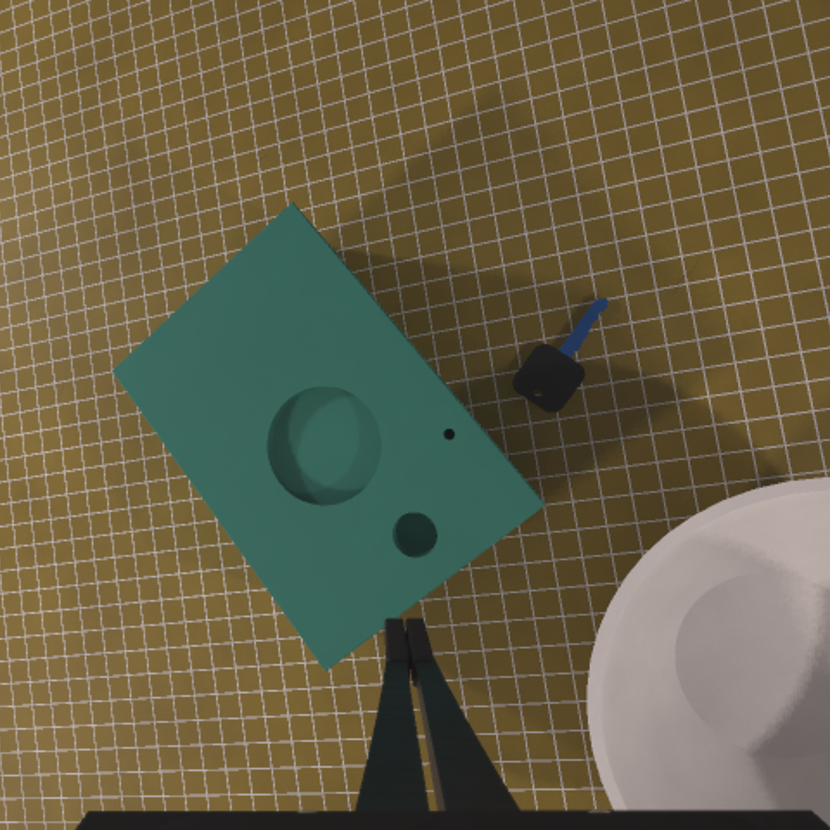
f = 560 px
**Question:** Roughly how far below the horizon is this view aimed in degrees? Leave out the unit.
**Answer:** 82

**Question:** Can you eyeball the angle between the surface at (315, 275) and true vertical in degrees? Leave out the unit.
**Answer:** 90

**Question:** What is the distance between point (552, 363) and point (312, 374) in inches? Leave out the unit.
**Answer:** 4

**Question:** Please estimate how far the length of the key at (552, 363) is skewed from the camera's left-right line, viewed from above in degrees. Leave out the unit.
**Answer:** 55

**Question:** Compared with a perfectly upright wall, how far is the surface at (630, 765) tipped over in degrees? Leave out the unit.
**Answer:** 31

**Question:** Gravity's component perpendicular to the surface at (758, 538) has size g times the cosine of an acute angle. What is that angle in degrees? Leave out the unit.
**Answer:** 48

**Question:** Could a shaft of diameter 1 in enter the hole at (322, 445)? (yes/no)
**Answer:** yes

